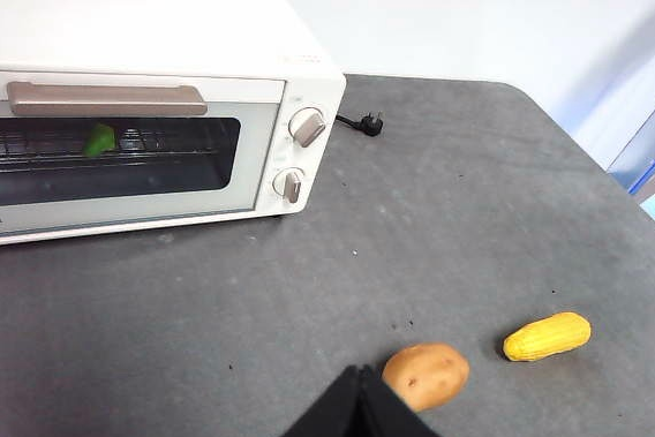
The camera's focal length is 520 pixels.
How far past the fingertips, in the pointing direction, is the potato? 0.322 meters.
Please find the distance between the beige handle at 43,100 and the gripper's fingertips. 0.351 meters.
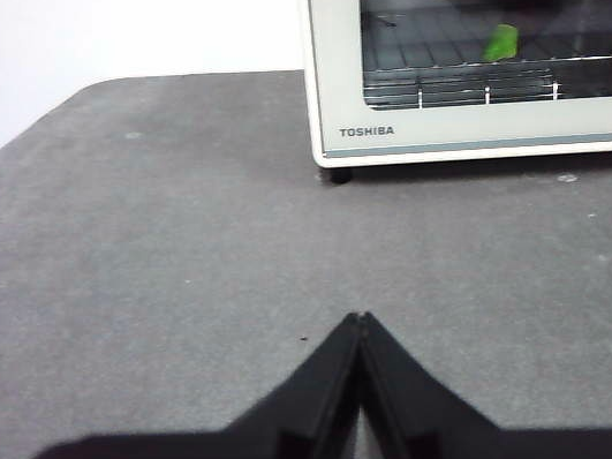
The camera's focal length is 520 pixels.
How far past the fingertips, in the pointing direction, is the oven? 0.294 meters.
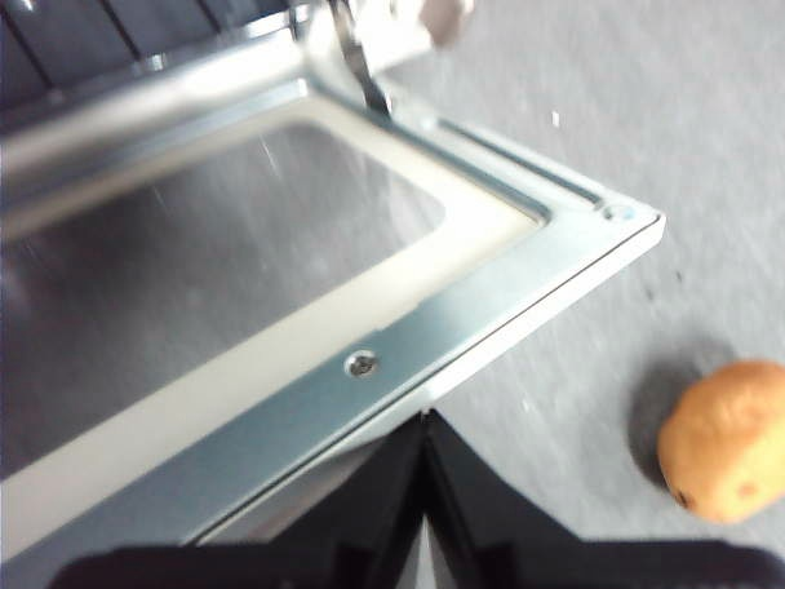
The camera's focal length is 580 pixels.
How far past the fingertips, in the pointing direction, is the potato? 0.123 meters.
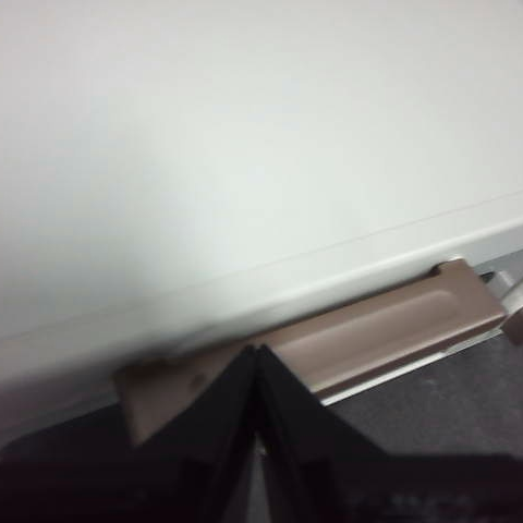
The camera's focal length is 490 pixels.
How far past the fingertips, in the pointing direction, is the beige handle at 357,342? 0.038 meters.
